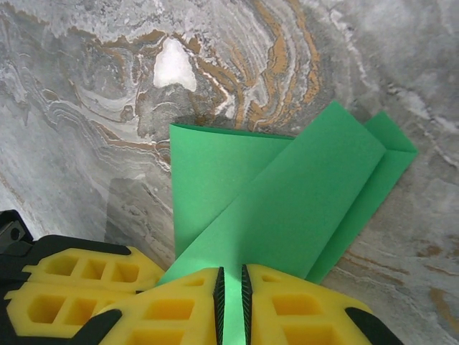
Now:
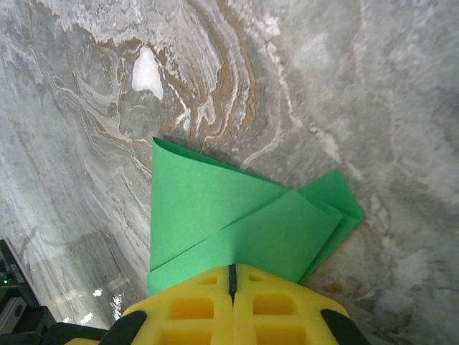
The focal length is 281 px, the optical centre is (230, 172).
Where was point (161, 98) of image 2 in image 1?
[194, 90]
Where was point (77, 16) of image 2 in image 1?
[74, 18]
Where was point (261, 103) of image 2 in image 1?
[326, 74]
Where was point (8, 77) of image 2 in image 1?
out of view
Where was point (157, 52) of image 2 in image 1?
[186, 41]
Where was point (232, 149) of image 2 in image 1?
[292, 129]
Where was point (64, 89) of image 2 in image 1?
[57, 102]
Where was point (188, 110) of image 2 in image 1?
[232, 96]
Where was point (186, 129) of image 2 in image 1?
[230, 117]
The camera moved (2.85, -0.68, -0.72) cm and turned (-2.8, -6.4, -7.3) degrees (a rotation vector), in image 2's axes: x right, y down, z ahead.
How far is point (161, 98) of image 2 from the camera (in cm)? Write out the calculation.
In image 1: (194, 90)
Lens distortion: small
With the camera's turn undone = (194, 90) rotated by (2.8, 6.4, 7.3) degrees = (237, 73)
Disparity in x = 237 − 161 = 76 px
Pixels from centre = 237 − 230 = 7 px
Depth = (focal length × move right − pixels from centre × move ahead) ÷ disparity = (281 × 2.85 − 7 × (-0.72)) ÷ 76 = (800.85 − (-5.04)) ÷ 76 = 805.89 ÷ 76 = 10.6 cm
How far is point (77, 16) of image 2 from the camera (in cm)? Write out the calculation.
In image 1: (74, 18)
Lens distortion: small
With the camera's turn undone = (74, 18) rotated by (2.8, 6.4, 7.3) degrees = (130, -8)
Disparity in x = 130 − 77 = 53 px
Pixels from centre = 130 − 230 = -100 px
Depth = (focal length × move right − pixels from centre × move ahead) ÷ disparity = (281 × 2.85 − (-100) × (-0.72)) ÷ 53 = (800.85 − 72) ÷ 53 = 728.85 ÷ 53 = 13.8 cm
